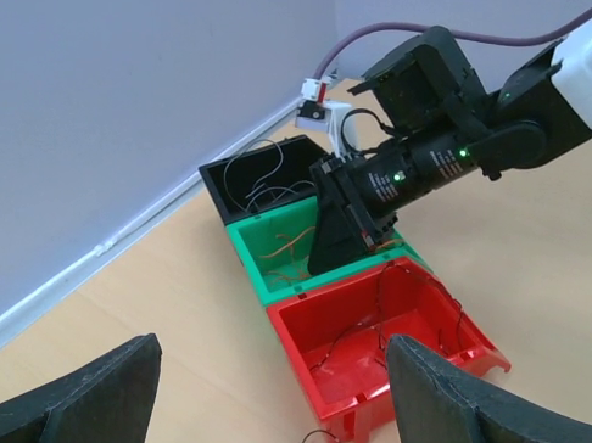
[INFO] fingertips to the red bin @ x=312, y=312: 28.4 centimetres.
